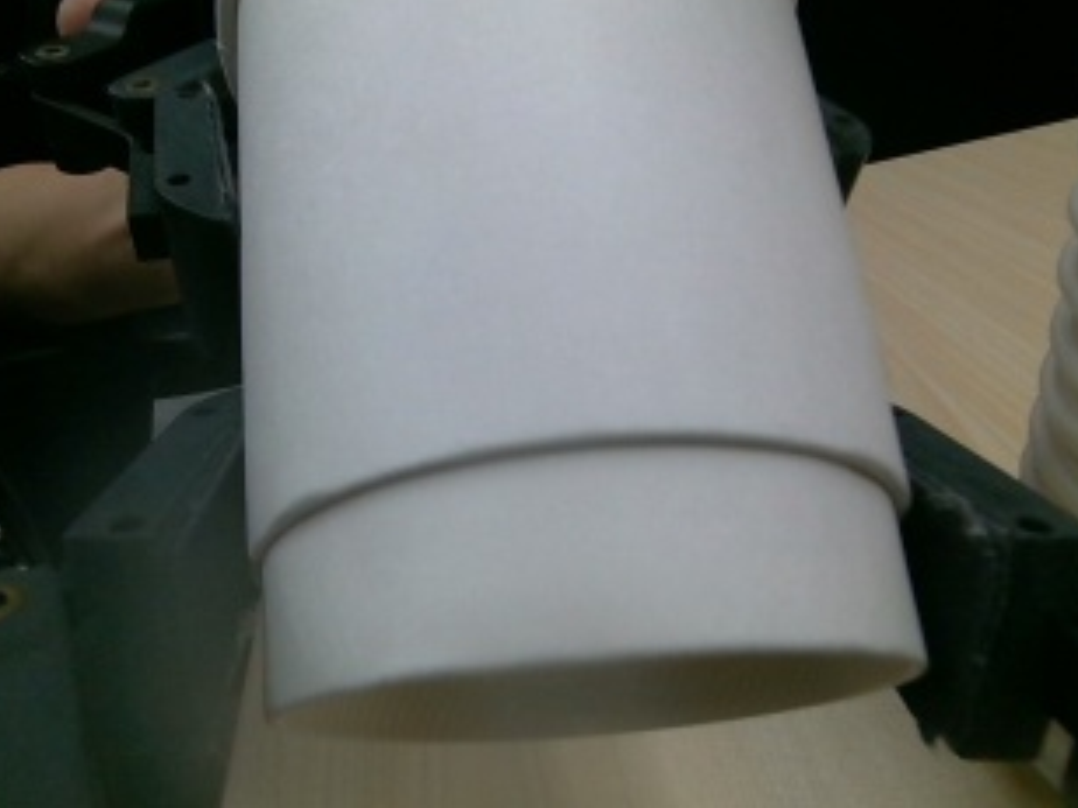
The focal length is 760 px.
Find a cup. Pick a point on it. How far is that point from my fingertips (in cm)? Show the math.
Where the fingertips would meet: pixel (528, 432), depth ≈ 11.2 cm
Cup: pixel (551, 320), depth ≈ 5.8 cm
Ahead = object depth − fingertip depth = 5.8 − 11.2 = -5.4 cm
Right of the fingertips ≈ -0.2 cm
Down from the fingertips ≈ -1.2 cm
Straight-line distance = √(ahead² + right² + down²) = √((-5.4)² + (-0.2)² + (-1.2)²) = 5.5 cm
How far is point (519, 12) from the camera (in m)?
0.07
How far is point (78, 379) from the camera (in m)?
0.38
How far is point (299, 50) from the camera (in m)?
0.07
